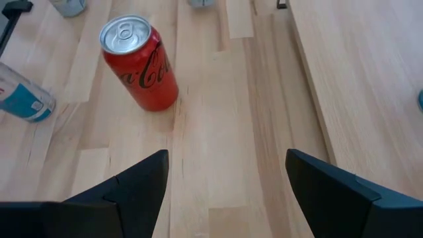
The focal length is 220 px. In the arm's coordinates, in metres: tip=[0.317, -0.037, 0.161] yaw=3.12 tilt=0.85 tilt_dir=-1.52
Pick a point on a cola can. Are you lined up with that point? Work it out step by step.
Cola can: at (140, 62)
Spot straight below the gripper: (230, 200)
Error right in the image: about -0.088 m
Error up in the image: about 0.121 m
Image right, in the arm's axes = (cos(yaw), sin(yaw)) = (cos(3.12), sin(3.12)) = (-1.000, 0.022)
Image up, in the arm's axes = (-sin(yaw), cos(yaw)) = (-0.022, -1.000)
Move = error right * image right + error up * image up = -0.088 * (-1.000, 0.022) + 0.121 * (-0.022, -1.000) = (0.085, -0.123) m
New position = tip + move = (0.317, -0.037) + (0.085, -0.123) = (0.402, -0.160) m
Length of the move = sqrt(0.085^2 + (-0.123)^2) = 0.150 m
Lined up (within 0.02 m)? 0.150 >= 0.02, so no
